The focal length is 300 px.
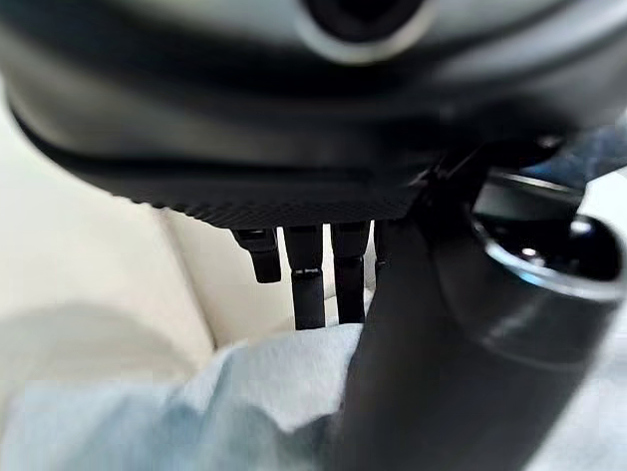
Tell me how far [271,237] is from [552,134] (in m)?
0.107

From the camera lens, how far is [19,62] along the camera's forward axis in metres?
0.046

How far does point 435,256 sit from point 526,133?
27 mm

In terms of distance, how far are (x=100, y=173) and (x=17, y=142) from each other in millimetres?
238

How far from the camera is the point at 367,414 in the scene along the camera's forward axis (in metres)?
0.081

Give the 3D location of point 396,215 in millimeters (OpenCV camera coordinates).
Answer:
(24, -6, 85)

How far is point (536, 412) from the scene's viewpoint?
0.191 ft

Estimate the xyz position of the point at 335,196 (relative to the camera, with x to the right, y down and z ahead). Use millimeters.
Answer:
(5, -10, 74)

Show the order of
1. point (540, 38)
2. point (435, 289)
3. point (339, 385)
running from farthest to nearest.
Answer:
1. point (339, 385)
2. point (435, 289)
3. point (540, 38)

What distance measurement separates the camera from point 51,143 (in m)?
0.059

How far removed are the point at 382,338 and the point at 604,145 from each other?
0.059 meters

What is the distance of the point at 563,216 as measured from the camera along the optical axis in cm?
5.4

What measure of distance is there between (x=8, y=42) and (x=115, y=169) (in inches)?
0.97

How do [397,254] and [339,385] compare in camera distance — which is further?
[339,385]

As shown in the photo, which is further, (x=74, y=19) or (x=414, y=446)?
(x=414, y=446)

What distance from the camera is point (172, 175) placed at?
0.065 m

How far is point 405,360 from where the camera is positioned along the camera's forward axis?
0.068 meters

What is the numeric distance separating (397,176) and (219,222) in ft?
0.178

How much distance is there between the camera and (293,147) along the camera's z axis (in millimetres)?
58

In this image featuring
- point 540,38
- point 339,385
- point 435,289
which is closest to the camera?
point 540,38

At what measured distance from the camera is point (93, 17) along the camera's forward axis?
0.041 meters

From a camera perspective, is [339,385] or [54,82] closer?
[54,82]

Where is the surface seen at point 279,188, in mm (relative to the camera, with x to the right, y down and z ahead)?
(-8, -11, 71)
